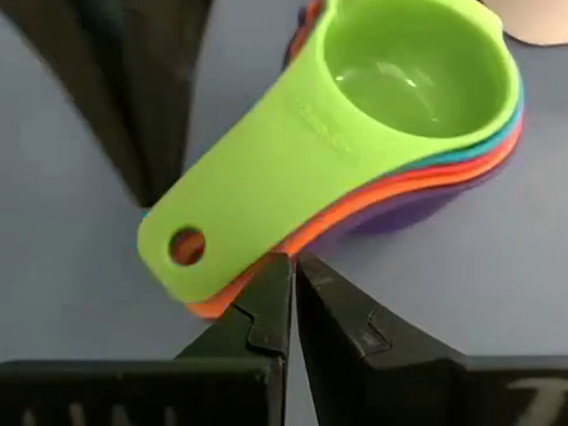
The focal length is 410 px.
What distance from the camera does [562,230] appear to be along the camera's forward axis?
0.195 m

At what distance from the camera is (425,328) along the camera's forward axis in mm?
166

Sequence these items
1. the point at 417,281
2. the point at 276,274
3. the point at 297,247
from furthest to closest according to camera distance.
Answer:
the point at 417,281, the point at 297,247, the point at 276,274

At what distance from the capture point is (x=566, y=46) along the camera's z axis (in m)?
0.249

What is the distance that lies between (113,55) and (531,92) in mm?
219

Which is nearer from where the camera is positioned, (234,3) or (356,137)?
(356,137)

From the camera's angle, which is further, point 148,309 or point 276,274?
point 148,309

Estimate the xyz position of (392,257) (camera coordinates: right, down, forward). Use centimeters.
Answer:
(4.5, 1.9, 17.7)

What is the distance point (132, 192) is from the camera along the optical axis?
119 millimetres

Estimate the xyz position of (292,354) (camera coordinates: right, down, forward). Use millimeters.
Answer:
(3, 52, 155)

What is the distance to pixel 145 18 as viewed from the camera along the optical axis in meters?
0.101

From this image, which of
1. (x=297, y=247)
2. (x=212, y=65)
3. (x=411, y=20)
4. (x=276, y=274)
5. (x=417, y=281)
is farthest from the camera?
(x=212, y=65)

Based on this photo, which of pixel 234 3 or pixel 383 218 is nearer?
pixel 383 218

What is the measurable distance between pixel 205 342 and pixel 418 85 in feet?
0.436

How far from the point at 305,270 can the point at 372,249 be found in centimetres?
8.9

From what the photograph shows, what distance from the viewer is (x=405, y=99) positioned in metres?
0.157

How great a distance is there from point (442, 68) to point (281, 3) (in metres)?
0.117

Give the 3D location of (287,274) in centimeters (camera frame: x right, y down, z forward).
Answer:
(0.1, 1.3, 9.2)

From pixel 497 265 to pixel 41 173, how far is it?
0.652ft

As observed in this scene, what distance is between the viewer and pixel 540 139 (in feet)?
0.709

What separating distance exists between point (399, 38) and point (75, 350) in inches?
6.43

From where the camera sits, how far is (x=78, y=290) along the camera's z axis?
0.153 meters

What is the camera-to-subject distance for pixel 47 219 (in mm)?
162
